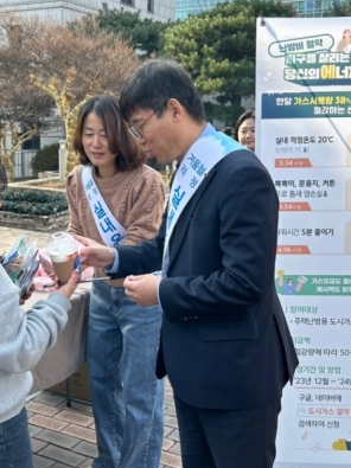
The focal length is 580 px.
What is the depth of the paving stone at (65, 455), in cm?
330.3
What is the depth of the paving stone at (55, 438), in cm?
347.9
